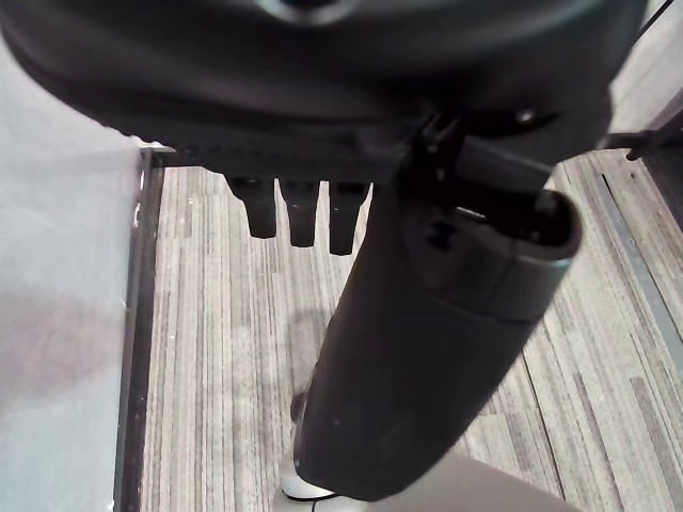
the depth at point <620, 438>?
59.8 cm
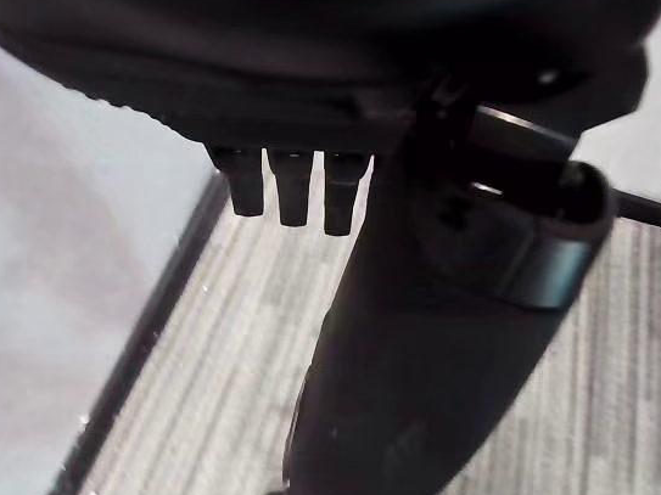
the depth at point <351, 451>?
8.4 cm
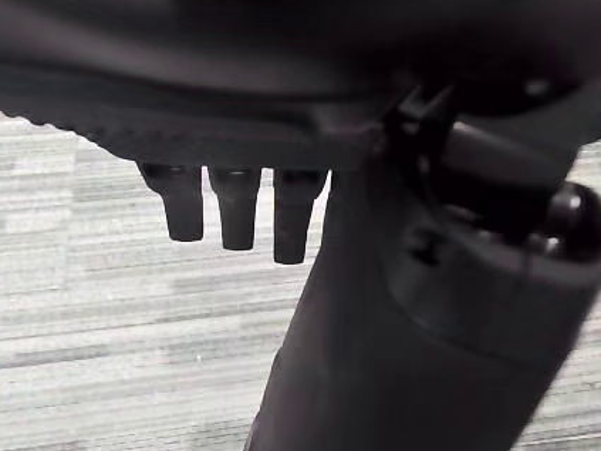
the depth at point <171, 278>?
63.7 cm
